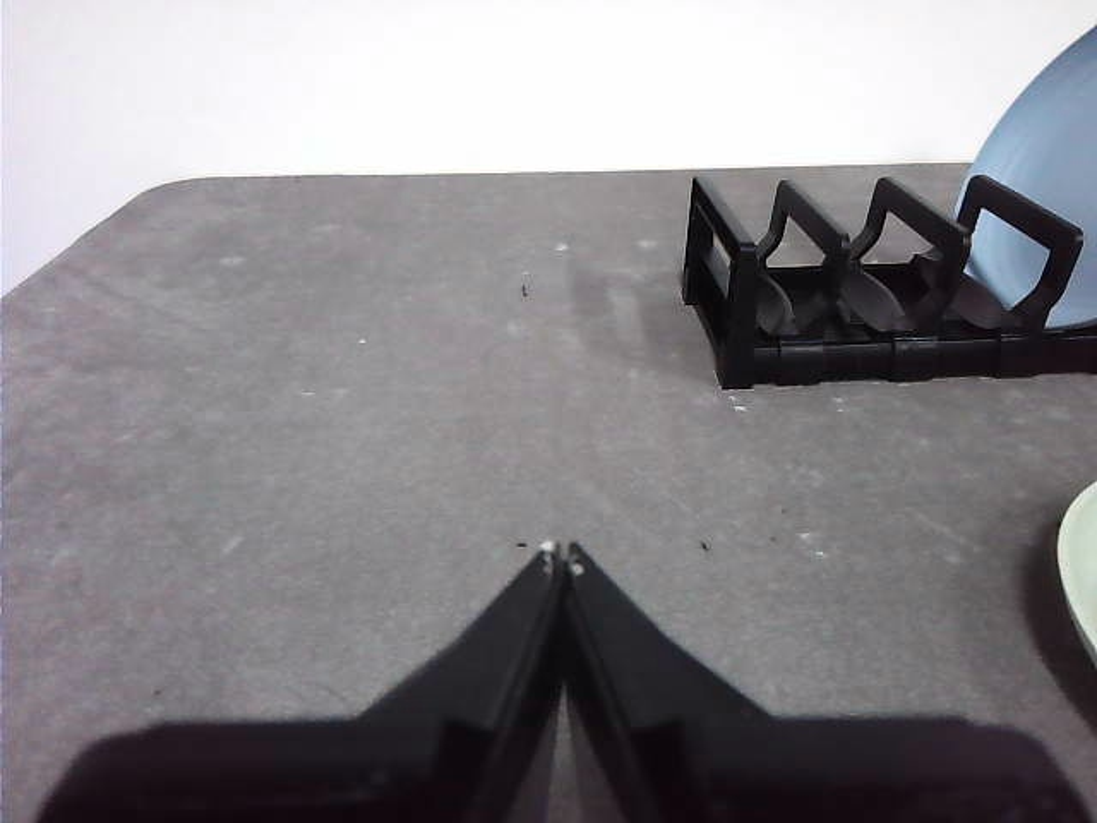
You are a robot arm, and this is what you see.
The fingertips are 118 mm off the table.
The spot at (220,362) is 0 mm above the table.
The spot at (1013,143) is 86 mm above the table.
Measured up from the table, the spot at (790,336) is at 23 mm.
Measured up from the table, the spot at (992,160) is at 76 mm.
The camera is 212 mm above the table.
